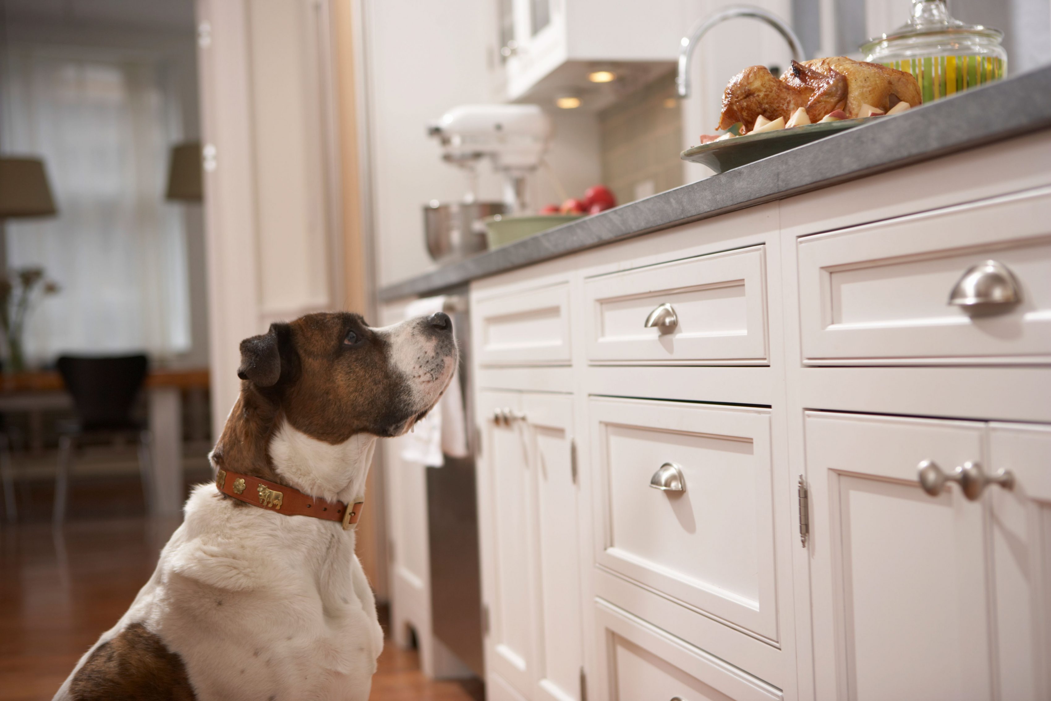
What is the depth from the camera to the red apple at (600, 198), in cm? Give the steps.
Edges: (583, 201), (614, 194)
Real size parallel to the image plane ≈ 7.8 cm
Apparent size = √((614 − 583)² + (201 − 194)²) = 32 px
Focal length ≈ 880 px
Depth = focal length × real size ÷ apparent size = 880 × 7.8 ÷ 32 = 214.5 cm
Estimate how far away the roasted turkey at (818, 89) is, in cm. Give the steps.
Edges: (722, 103), (916, 80)
Real size parallel to the image plane ≈ 25.4 cm
Apparent size = √((916 − 722)² + (103 − 80)²) = 195 px
Depth = focal length × real size ÷ apparent size = 880 × 25.4 ÷ 195 = 114.6 cm
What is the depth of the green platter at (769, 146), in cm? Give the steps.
Edges: (683, 159), (885, 117)
Real size parallel to the image plane ≈ 26.3 cm
Apparent size = √((885 − 683)² + (159 − 117)²) = 206 px
Depth = focal length × real size ÷ apparent size = 880 × 26.3 ÷ 206 = 112.3 cm
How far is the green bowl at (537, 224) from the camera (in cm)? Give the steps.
Edges: (487, 242), (584, 214)
Real size parallel to the image plane ≈ 25.5 cm
Apparent size = √((584 − 487)² + (242 − 214)²) = 101 px
Depth = focal length × real size ÷ apparent size = 880 × 25.5 ÷ 101 = 222.2 cm
